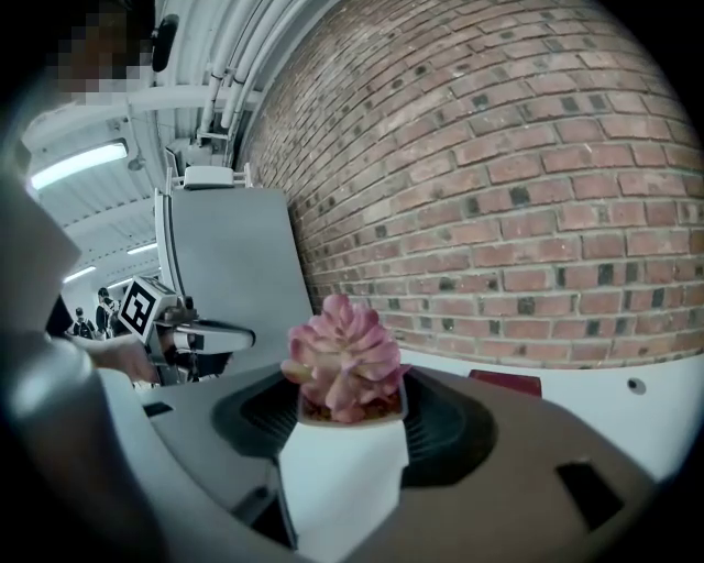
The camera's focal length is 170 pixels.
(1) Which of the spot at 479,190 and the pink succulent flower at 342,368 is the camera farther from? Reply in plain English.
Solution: Of the spot at 479,190 and the pink succulent flower at 342,368, the one with the larger depth is the spot at 479,190.
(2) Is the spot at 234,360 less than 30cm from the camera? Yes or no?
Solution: No
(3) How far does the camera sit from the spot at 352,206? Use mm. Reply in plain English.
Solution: The spot at 352,206 has a depth from the camera of 540mm.
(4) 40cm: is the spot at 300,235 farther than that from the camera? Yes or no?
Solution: Yes
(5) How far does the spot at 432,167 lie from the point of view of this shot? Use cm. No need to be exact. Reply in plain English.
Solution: The estimated depth of the spot at 432,167 from the camera is 34cm.
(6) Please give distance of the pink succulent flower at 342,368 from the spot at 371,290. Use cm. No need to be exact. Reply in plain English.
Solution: The pink succulent flower at 342,368 and the spot at 371,290 sit about 52cm from each other.
